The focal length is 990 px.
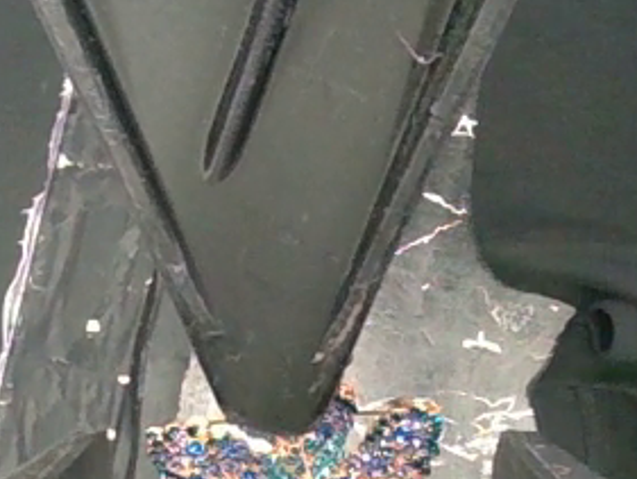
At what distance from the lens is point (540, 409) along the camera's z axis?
0.426 m

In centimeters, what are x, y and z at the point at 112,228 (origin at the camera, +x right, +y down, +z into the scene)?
(-10.1, -0.5, 48.2)

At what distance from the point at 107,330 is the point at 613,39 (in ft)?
0.886

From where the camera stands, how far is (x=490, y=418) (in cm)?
43.3

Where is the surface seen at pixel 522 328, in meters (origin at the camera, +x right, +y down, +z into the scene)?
(0.091, 0.040, 0.438)

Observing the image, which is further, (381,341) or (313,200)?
(381,341)

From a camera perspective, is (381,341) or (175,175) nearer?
(175,175)

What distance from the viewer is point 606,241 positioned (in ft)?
1.411

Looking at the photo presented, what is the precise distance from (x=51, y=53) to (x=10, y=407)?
6.96 inches

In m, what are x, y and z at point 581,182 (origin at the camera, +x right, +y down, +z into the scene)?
(0.117, -0.024, 0.441)

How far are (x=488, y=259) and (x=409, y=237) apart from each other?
3.9 cm

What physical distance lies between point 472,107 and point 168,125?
0.358 meters

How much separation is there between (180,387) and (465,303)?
140mm

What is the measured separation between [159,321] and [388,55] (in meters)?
0.371

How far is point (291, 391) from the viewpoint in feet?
0.408

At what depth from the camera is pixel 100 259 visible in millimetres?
480

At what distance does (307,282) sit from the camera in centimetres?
12.1

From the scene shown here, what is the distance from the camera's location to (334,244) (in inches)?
4.73

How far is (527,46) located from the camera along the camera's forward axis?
0.458 metres

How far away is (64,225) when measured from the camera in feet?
1.589
